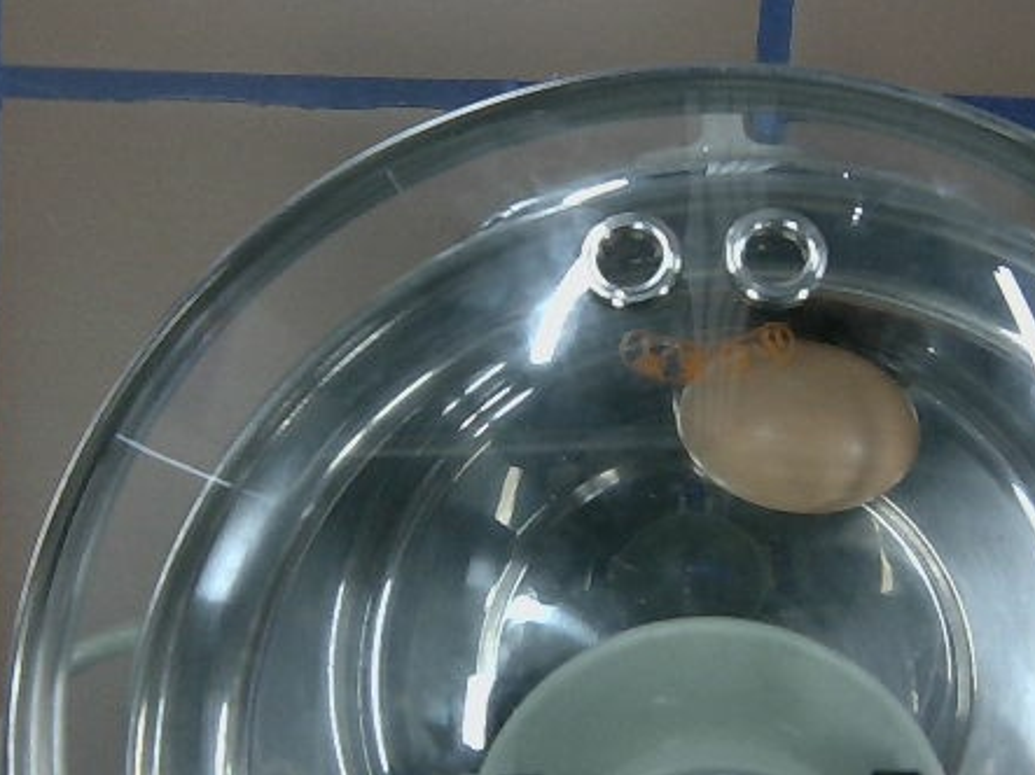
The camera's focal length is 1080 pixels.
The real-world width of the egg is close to 2 inches.
